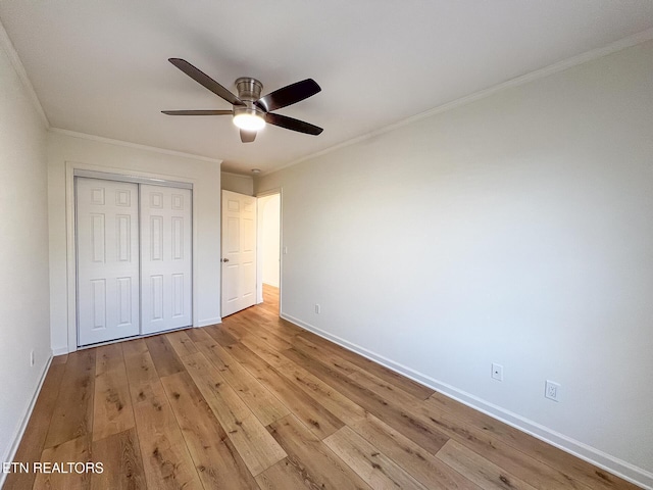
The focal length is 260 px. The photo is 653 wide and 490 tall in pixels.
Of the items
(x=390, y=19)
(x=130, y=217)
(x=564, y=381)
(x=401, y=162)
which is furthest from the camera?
(x=130, y=217)

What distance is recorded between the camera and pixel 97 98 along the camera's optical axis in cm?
209

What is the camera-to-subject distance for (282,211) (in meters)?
4.02

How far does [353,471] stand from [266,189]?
3.82 meters

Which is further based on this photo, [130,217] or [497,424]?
[130,217]

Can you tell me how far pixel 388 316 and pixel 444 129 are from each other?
5.84 ft

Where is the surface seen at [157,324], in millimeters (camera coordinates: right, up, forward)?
(-2194, -1027, 3422)

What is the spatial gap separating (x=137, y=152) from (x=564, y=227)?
4162 mm

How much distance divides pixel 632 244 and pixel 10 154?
11.9ft

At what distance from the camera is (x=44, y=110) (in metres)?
2.29

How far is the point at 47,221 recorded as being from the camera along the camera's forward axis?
263cm

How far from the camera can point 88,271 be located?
2.95 m

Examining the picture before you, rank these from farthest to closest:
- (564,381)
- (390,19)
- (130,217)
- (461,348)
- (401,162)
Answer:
(130,217)
(401,162)
(461,348)
(564,381)
(390,19)

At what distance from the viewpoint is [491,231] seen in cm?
195

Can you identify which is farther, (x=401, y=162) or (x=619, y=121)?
(x=401, y=162)

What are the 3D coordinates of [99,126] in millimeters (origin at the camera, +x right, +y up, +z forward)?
(-2256, 1181, 2617)

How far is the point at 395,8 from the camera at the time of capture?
126 centimetres

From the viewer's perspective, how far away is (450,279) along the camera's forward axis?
217 cm

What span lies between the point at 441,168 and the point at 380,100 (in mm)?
751

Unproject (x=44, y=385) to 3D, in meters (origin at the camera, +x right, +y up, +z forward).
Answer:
(-2.39, -1.19, 2.23)

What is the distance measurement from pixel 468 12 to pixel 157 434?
2999 millimetres

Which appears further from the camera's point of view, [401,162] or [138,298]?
[138,298]

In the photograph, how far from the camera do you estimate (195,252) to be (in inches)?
142
